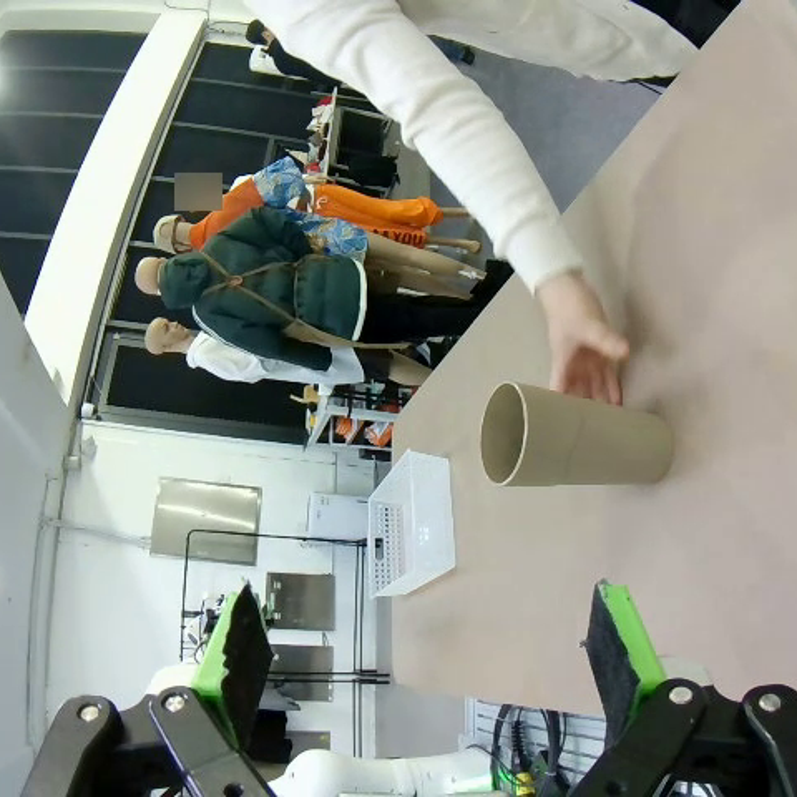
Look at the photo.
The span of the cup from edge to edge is 7.1 centimetres.
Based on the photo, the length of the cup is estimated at 17.5 centimetres.
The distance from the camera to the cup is 46.4 centimetres.
